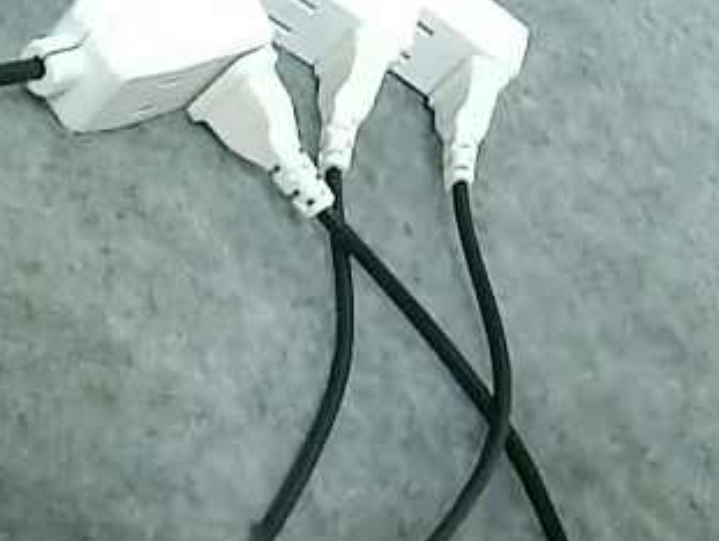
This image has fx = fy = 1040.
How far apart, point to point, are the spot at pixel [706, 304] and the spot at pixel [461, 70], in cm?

13.7 cm.

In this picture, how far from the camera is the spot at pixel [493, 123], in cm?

34.5 cm.

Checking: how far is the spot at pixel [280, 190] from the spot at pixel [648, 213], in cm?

17.2 cm.

